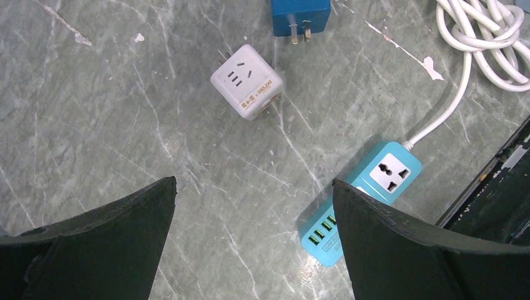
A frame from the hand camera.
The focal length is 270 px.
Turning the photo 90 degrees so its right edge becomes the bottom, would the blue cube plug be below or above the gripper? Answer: Below
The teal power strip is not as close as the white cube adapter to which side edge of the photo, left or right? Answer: Left
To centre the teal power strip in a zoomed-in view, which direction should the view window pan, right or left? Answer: Right
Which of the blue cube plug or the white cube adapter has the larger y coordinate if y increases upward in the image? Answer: The blue cube plug
